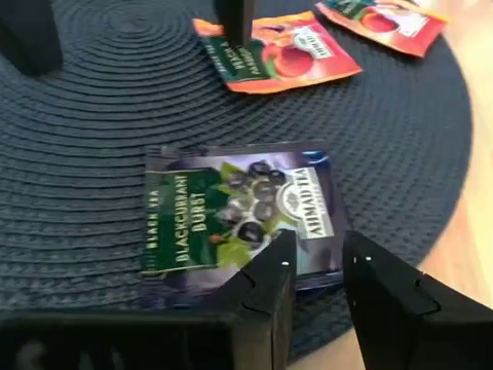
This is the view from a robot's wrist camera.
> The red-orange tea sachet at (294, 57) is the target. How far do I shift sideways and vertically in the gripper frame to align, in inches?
0.1 inches left / 2.4 inches up.
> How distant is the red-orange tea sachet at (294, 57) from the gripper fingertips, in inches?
4.7 inches.
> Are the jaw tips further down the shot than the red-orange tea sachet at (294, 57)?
Yes.
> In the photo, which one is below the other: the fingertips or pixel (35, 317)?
Pixel (35, 317).
